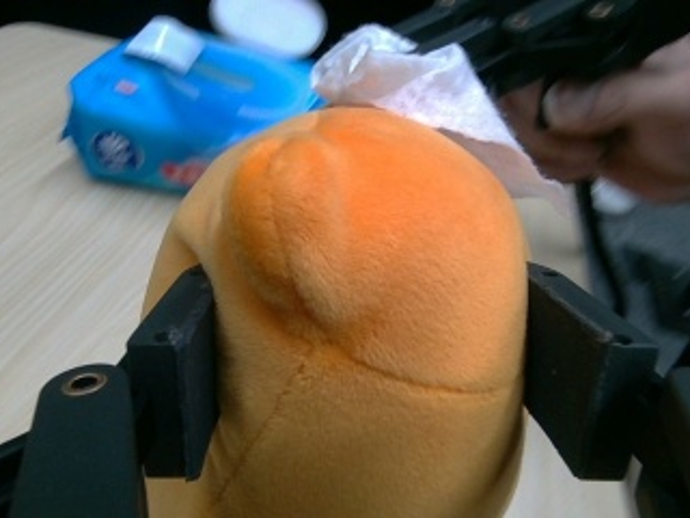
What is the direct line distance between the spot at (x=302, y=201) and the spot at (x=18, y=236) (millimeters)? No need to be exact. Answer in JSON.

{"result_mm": 282}

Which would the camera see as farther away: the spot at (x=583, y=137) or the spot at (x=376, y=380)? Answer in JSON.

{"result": "spot at (x=583, y=137)"}

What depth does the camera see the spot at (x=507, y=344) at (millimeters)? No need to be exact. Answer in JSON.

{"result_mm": 79}

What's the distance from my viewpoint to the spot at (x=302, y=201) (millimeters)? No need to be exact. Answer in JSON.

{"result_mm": 71}

